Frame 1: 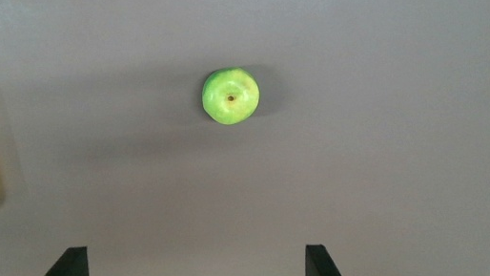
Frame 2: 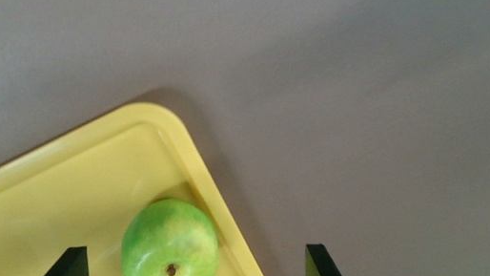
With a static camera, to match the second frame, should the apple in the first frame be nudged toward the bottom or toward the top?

toward the bottom

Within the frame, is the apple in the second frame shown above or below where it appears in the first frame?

below

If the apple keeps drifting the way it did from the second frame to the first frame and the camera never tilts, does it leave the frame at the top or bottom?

top

